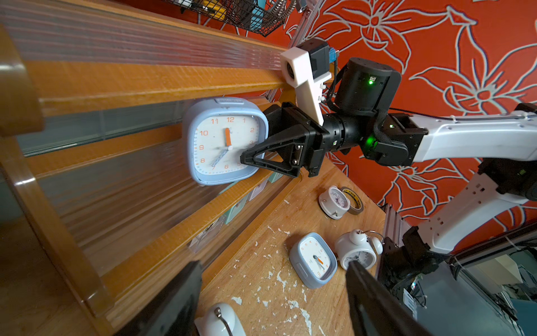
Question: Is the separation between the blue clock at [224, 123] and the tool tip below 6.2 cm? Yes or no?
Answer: no

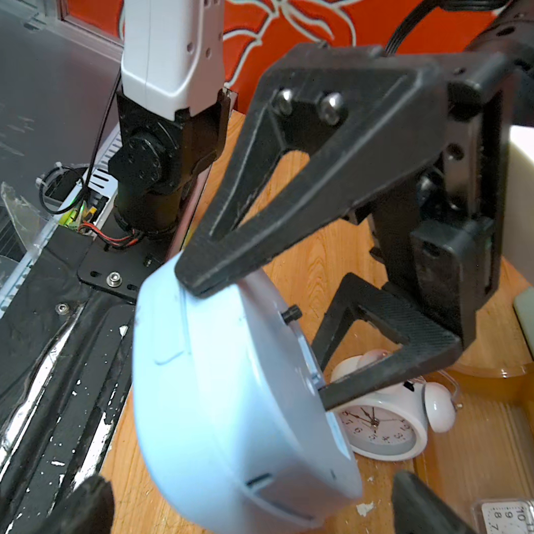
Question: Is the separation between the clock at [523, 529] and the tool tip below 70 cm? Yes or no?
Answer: yes

